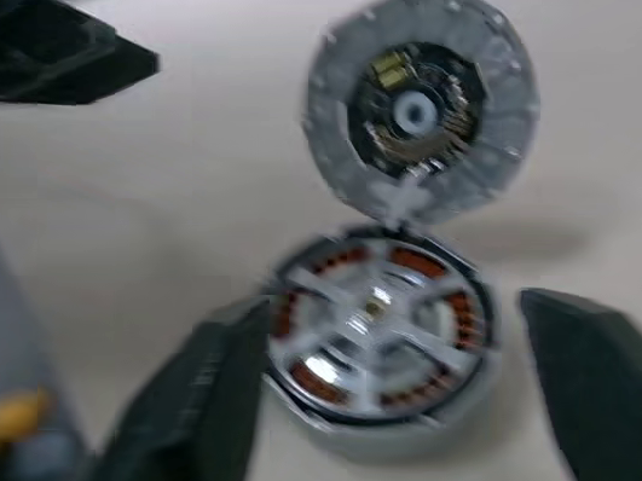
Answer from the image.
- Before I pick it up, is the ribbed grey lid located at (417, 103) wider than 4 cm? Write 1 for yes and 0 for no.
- 1
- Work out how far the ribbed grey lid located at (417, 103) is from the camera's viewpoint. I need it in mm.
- 187 mm from the camera.
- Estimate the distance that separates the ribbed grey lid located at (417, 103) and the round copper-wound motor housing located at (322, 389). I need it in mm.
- About 115 mm.
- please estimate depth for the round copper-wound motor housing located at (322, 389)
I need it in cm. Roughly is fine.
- It's roughly 17 cm from the lens.
